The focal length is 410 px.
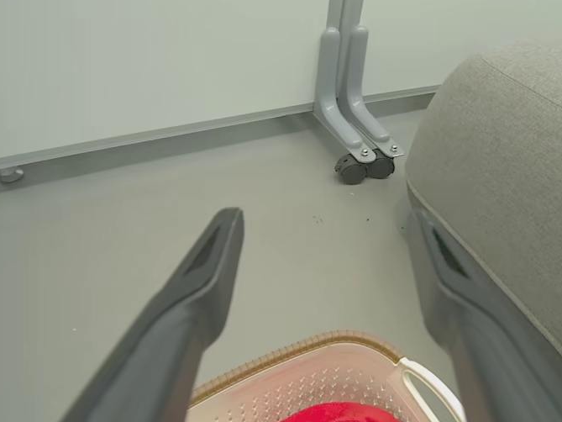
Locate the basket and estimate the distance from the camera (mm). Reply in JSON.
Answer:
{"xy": [287, 394], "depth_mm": 427}

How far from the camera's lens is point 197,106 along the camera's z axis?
761 millimetres

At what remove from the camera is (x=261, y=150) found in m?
0.86

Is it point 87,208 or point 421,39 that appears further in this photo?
point 421,39

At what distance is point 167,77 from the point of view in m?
0.70

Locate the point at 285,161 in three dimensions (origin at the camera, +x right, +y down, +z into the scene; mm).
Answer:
(11, -101, 838)

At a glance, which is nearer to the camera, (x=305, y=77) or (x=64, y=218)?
(x=64, y=218)

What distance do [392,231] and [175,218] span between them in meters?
0.38

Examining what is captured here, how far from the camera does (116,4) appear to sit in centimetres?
59.7

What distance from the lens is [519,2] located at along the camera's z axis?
91.9 centimetres

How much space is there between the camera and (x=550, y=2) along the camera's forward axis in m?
0.96

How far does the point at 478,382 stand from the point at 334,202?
69.9 centimetres

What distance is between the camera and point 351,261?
2.180ft

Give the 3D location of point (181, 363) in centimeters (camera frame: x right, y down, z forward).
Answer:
(-1.7, 2.6, 7.2)

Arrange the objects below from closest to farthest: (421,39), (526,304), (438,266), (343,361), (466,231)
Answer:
(438,266) → (343,361) → (526,304) → (466,231) → (421,39)

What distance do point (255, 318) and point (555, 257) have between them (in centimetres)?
38.2

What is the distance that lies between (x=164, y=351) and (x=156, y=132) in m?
0.74

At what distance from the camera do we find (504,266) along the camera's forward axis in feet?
1.60
